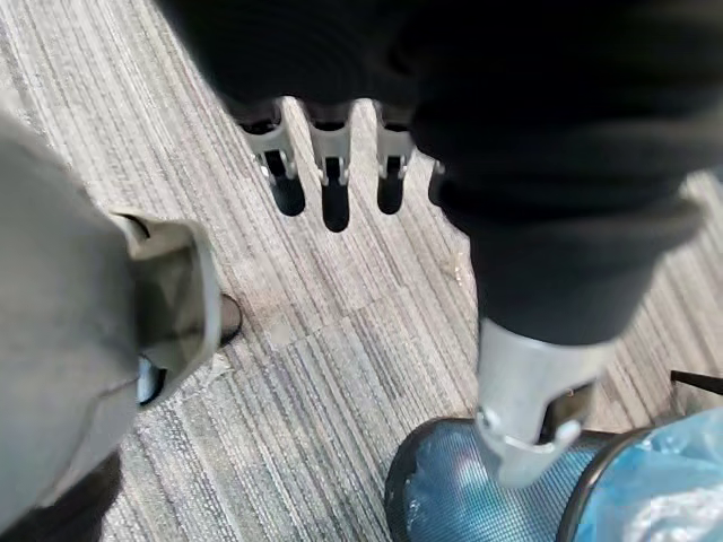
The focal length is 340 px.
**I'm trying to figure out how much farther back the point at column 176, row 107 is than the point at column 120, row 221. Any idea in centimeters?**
30.7 cm

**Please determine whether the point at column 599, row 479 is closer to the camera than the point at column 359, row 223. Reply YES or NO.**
YES

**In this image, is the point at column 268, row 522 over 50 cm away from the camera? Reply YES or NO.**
NO

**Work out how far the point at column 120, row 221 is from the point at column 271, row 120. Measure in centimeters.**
5.8 cm

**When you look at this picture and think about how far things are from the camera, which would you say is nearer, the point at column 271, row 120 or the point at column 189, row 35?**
The point at column 189, row 35

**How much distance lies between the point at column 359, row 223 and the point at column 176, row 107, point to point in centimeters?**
24.8 cm

